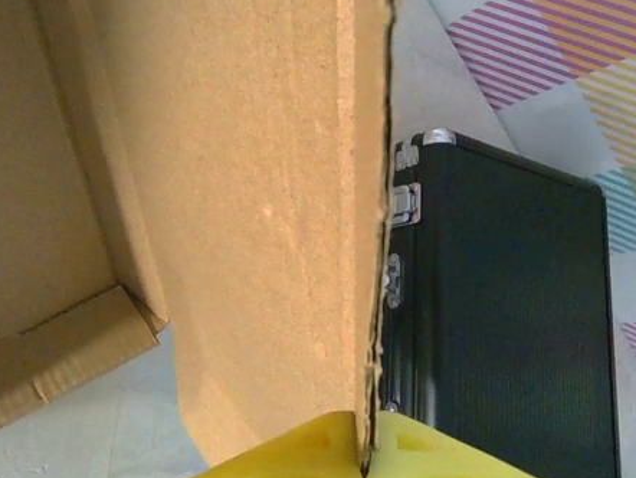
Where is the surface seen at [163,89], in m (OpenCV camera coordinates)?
(-0.042, -0.041, 0.157)

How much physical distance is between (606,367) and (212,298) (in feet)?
1.19

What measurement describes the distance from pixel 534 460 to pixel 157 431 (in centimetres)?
24.0

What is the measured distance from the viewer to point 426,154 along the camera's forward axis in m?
0.36

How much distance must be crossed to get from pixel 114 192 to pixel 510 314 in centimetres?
25.9

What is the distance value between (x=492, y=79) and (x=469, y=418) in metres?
0.29

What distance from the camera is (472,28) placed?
0.47m

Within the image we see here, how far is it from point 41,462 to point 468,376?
23.2 cm

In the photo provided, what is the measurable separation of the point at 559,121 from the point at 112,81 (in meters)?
0.40

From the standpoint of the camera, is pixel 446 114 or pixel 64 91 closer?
pixel 64 91

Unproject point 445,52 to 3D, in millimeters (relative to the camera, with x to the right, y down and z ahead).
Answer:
(108, -158, 472)

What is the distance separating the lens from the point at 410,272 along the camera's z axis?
357 millimetres

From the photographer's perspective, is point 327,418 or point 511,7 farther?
point 511,7

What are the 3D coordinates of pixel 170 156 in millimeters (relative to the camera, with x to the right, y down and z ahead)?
(-44, -25, 171)

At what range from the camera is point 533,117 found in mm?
483

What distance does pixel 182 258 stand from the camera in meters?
0.20

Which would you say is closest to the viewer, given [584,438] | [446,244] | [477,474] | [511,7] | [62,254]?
[477,474]

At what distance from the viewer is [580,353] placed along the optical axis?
409mm

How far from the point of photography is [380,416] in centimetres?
8.7

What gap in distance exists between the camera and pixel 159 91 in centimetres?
15.9

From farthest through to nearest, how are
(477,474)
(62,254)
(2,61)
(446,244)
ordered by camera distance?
(446,244)
(62,254)
(2,61)
(477,474)

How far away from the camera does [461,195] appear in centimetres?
35.8

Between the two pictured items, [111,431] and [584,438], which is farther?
[584,438]
